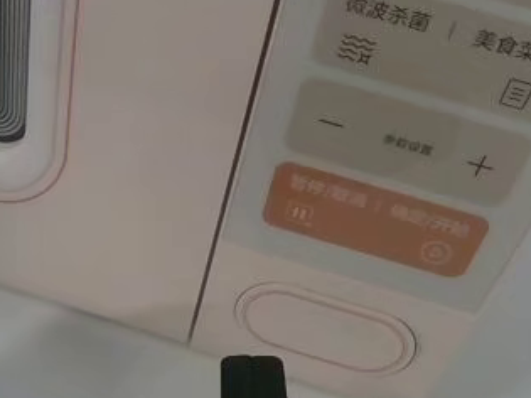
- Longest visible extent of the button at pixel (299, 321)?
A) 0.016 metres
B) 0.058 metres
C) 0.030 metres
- B
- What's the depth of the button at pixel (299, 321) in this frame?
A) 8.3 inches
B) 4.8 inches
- A
